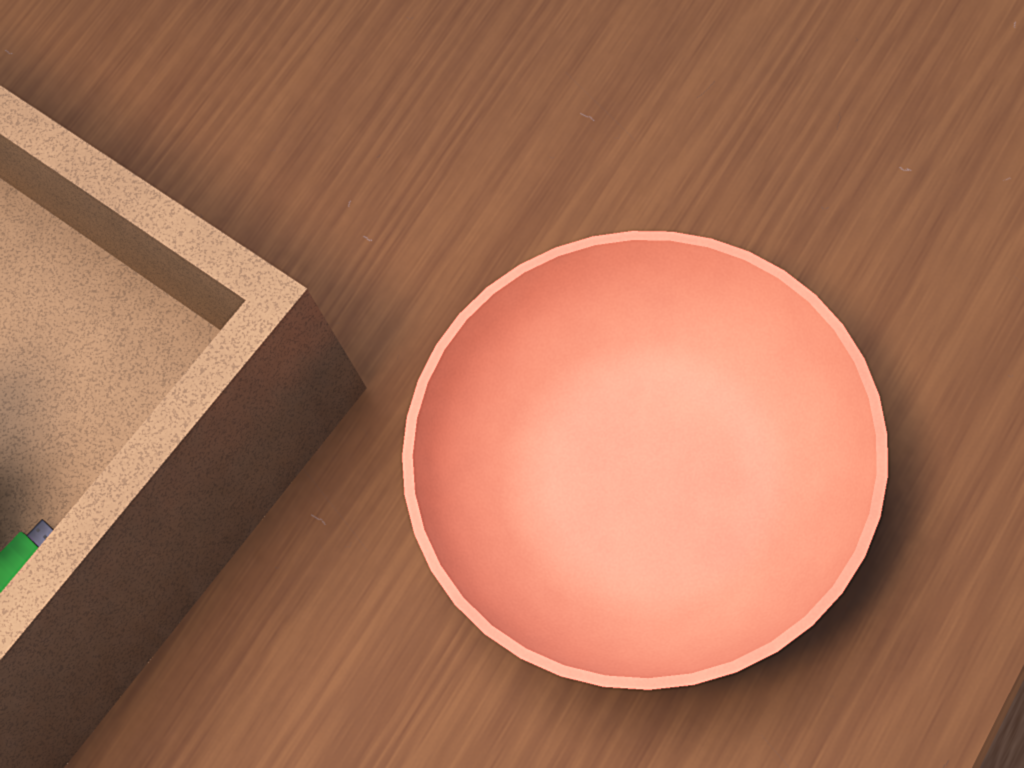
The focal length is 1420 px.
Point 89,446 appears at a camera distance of 0.462 m.
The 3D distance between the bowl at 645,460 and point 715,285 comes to 0.058 m.
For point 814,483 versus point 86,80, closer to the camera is point 814,483.
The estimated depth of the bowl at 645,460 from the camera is 0.436 m.
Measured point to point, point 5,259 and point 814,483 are 0.285 m apart.
